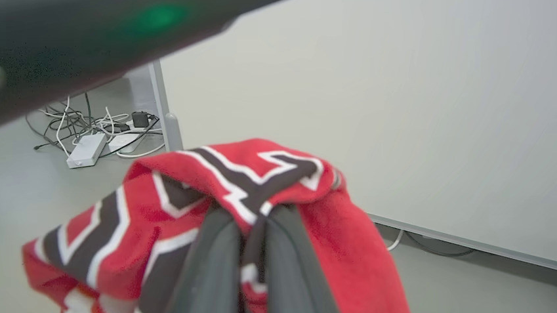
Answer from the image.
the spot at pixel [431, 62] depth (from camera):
54.5 centimeters
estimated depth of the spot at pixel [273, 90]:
69.9 centimeters
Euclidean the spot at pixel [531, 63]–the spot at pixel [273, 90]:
44.4 centimeters
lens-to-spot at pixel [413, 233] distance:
79.1 centimeters
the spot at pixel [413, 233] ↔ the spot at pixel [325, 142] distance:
32.0 centimeters
